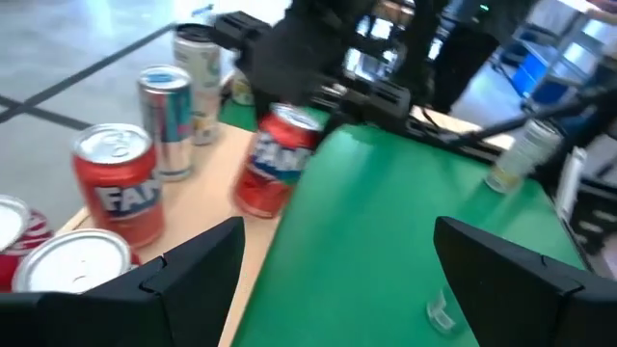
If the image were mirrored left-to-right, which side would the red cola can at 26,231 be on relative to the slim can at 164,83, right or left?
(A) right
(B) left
A
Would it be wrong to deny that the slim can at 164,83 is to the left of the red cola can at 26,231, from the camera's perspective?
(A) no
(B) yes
A
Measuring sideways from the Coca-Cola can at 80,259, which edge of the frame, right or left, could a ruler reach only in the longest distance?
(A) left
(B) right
B
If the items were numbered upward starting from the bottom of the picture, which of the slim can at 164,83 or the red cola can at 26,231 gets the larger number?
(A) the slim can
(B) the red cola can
A
